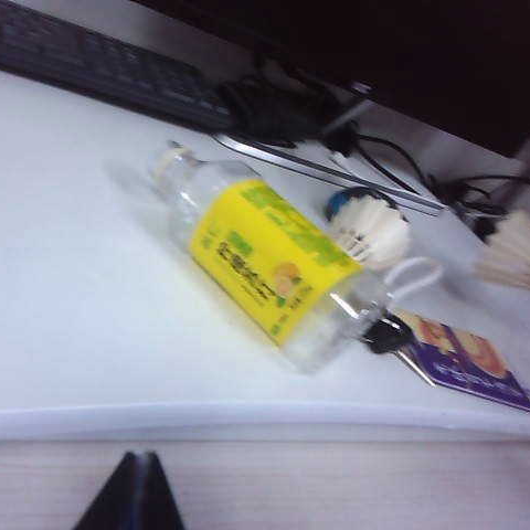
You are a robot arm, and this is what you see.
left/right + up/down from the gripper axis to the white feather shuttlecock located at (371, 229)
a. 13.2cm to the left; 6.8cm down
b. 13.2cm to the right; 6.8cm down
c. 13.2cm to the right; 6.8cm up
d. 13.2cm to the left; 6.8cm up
b

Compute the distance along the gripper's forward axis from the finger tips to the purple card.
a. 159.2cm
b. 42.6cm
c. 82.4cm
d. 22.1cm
d

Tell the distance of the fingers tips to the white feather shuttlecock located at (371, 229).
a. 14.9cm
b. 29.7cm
b

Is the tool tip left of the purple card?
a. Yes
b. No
a

